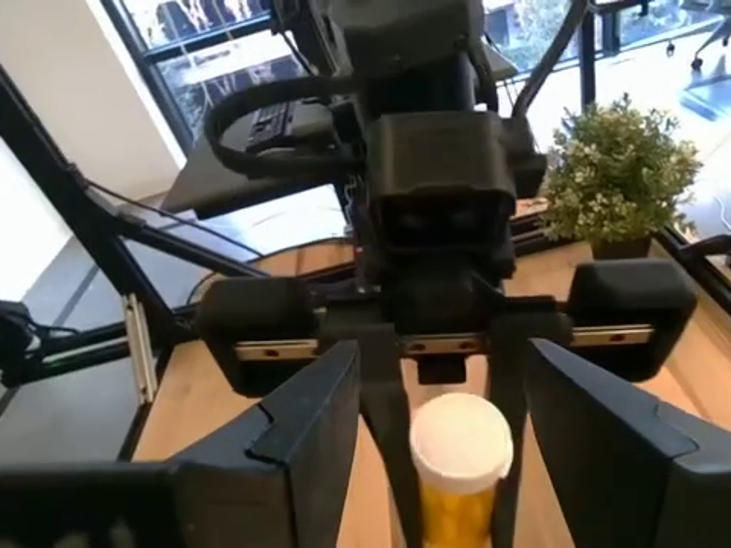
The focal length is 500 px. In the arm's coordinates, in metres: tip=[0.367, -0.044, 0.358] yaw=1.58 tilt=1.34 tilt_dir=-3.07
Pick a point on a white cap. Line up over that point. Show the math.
White cap: pixel (462, 448)
Going straight down, the gripper lands at: (472, 444)
Gap right in the picture ≈ -0.003 m
Gap up in the picture ≈ 0.000 m
Picture right, in the arm's axes = (cos(yaw), sin(yaw)) = (cos(1.58), sin(1.58)) = (-0.009, 1.000)
Picture up, in the arm's axes = (-sin(yaw), cos(yaw)) = (-1.000, -0.009)
Move = gap right × picture right + gap up × picture up = -0.003 × (-0.009, 1.000) + 0.000 × (-1.000, -0.009) = (0.000, -0.003) m
New position = tip + move = (0.367, -0.044) + (0.000, -0.003) = (0.367, -0.047) m
Length of the move = √(0.000² + (-0.003)²) = 0.003 m
Already lined up (within 0.02 m)? 0.003 < 0.02, so yes
